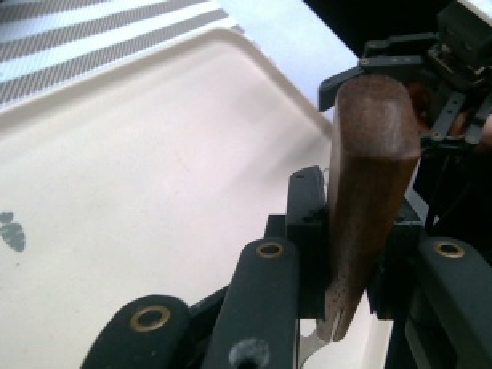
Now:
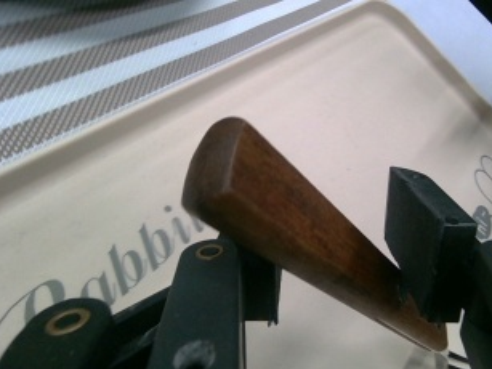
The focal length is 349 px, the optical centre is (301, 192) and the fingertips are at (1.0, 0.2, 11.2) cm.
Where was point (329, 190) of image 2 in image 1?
[154, 215]
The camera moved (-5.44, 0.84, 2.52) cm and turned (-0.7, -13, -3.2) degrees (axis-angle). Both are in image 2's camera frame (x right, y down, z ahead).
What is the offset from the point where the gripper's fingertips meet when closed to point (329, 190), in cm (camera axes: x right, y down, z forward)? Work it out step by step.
Same point in image 1: (154, 215)
Lens distortion: small
With the camera's turn undone = (154, 215) rotated by (0.7, 13, 3.2) degrees = (240, 204)
Disparity in x = 240 - 329 = -89 px
Pixels from centre = 240 - 301 = -61 px
Depth = (focal length * move right - pixels from centre * move ahead) / disparity = (349 * (-5.44) - (-61) * 2.52) / (-89) = (-1898.56 - (-153.72)) / (-89) = -1744.84 / (-89) = 19.6 cm
Right of the camera = (x - centre x) * depth / focal length = (329 - 301) * 19.6 / 349 = 1.6 cm
Down from the camera = (y - centre y) * depth / focal length = (190 - 192) * 19.6 / 349 = -0.1 cm
Offset = (right, down, depth) - fingertips = (1.6, -0.1, 19.6) - (1.0, 0.2, 11.2) = (0.6, -0.3, 8.4) cm
Is that point where the fingertips would close? no
